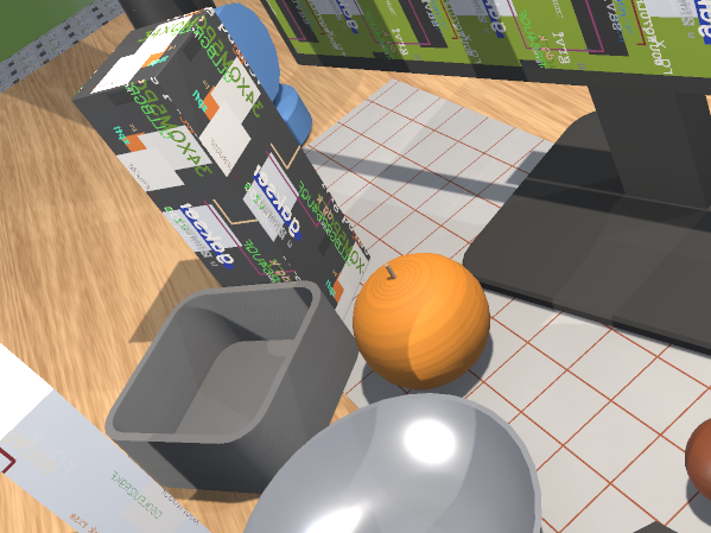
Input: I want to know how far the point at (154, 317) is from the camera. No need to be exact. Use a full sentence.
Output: Measured from the camera, the point at (154, 317) is 71 cm away.
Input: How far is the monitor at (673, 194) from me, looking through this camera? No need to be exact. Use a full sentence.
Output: The camera sees the monitor at (673, 194) at a depth of 51 cm.
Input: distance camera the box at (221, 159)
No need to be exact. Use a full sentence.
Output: In camera coordinates, the box at (221, 159) has a depth of 51 cm.
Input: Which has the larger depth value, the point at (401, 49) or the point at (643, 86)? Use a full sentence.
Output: From the camera's viewpoint, the farther of the point at (401, 49) and the point at (643, 86) is the point at (401, 49).
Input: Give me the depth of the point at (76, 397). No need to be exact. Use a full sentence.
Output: In this image, the depth of the point at (76, 397) is roughly 68 cm.
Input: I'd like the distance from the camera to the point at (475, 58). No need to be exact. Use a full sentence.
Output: The distance between the lens and the point at (475, 58) is 52 cm.
